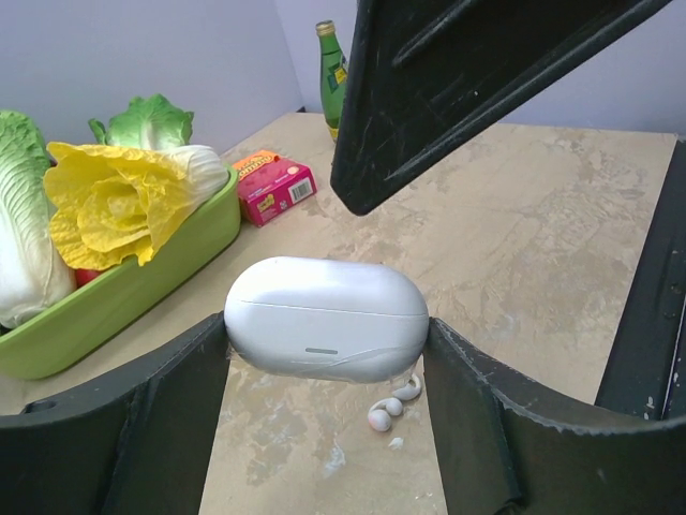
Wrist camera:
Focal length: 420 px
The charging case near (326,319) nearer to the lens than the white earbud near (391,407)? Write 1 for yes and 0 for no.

1

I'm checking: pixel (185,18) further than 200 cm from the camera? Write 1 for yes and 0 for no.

0

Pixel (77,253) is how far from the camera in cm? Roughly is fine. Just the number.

41

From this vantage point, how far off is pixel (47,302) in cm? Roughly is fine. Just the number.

39

